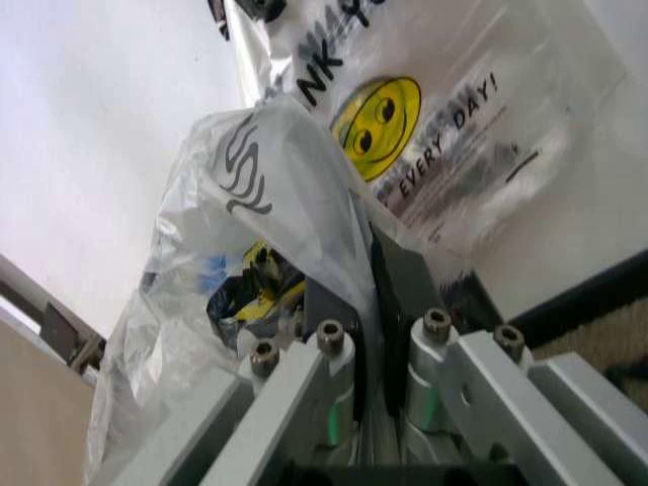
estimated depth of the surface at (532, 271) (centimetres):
43.3
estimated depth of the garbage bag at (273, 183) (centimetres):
13.1
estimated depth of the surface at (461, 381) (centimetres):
7.6
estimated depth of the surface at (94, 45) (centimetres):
43.7
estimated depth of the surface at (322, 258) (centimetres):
10.8
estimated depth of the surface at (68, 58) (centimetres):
45.7
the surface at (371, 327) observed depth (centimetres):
10.2
